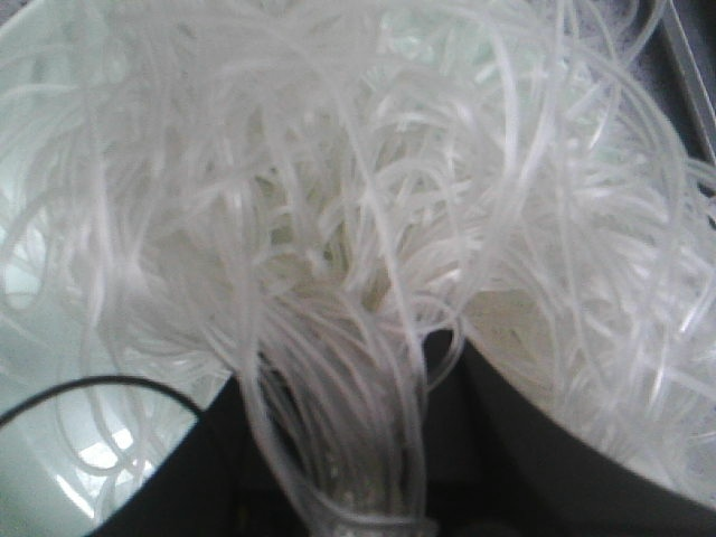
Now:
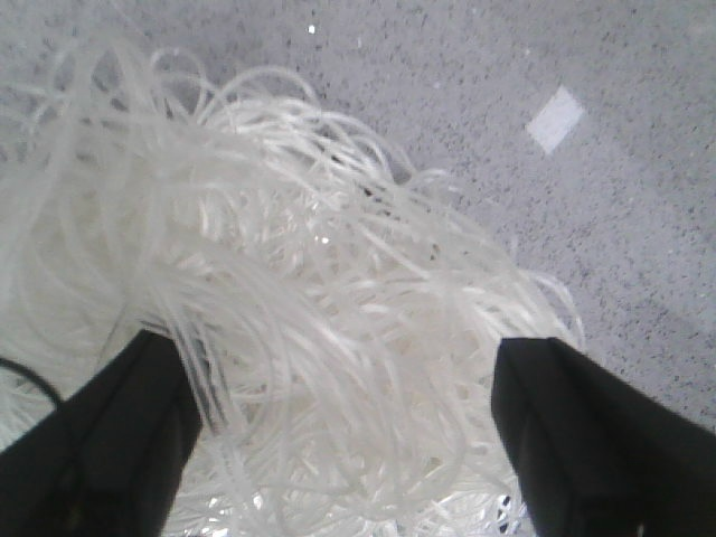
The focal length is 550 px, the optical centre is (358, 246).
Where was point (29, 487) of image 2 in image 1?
on the gripper
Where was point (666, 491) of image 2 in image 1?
on the gripper
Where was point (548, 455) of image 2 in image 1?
on the gripper
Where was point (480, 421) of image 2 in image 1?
out of view
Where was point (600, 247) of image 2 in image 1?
out of view
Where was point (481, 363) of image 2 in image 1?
out of view
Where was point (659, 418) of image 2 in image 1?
on the gripper
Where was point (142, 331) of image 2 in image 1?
on the gripper
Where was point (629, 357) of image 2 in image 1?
out of view
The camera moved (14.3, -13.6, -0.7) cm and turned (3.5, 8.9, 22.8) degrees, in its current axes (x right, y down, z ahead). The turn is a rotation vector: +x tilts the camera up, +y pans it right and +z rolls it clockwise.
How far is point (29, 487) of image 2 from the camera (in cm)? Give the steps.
Same point in image 1: it moves with the camera, so can't triangulate
Depth ≈ 6.9 cm
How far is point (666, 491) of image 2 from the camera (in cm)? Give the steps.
Same point in image 1: it moves with the camera, so can't triangulate
Depth ≈ 7.0 cm
